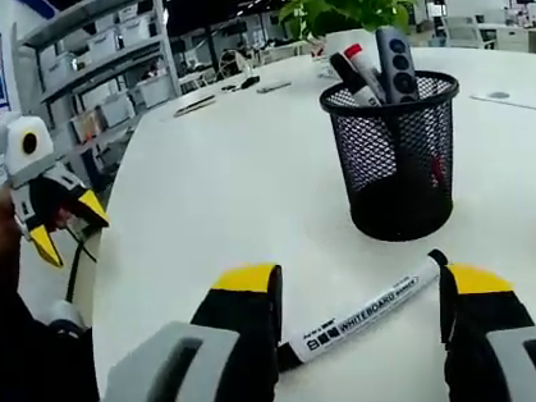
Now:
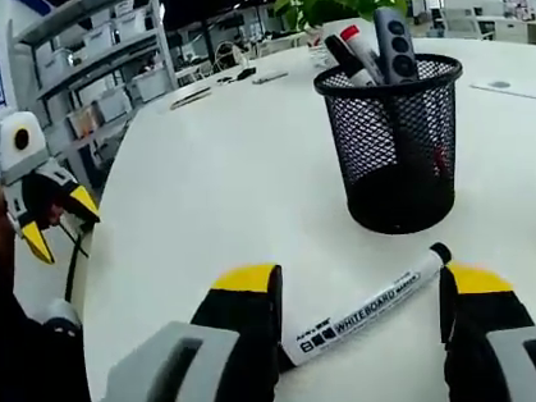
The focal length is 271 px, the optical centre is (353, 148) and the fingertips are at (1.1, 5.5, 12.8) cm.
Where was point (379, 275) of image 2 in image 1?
[379, 278]
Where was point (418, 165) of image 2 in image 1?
[417, 177]
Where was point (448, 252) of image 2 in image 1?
[445, 259]
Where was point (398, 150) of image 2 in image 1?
[398, 164]
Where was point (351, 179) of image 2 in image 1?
[353, 189]
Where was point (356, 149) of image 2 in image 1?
[359, 162]
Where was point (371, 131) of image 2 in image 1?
[373, 146]
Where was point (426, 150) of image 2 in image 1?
[425, 163]
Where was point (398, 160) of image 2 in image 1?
[398, 173]
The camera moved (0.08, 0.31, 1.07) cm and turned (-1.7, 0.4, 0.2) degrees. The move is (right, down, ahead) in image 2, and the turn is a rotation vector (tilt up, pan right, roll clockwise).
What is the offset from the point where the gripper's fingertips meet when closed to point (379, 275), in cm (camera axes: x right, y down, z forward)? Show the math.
Match in image 1: (379, 278)
Lens distortion: too large to triangulate
Estimated depth ≈ 14.2 cm
Right of the camera ≈ 1.5 cm
Down from the camera ≈ 7.3 cm
Offset = (right, down, depth) - fingertips = (1.5, 7.3, 14.2) - (1.1, 5.5, 12.8) = (0.4, 1.8, 1.4) cm
Between the fingers? maybe
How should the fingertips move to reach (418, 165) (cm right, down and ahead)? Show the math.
Match in image 1: (417, 177)
Lens distortion: small
Corrected for the turn = (417, 177) rotated by (1.7, -0.4, -0.2) degrees = (415, 169)
Parallax in y = 169 - 165 = 4 px, too small to triangulate
Estimated depth ≈ 14.6 cm
Right of the camera = (x - centre x) × depth / focal length = (418 - 353) × 14.6 / 271 = 3.5 cm
Down from the camera = (y - centre y) × depth / focal length = (165 - 148) × 14.6 / 271 = 0.9 cm
Offset = (right, down, depth) - fingertips = (3.5, 0.9, 14.6) - (1.1, 5.5, 12.8) = (2.4, -4.6, 1.8) cm
Between the fingers? no
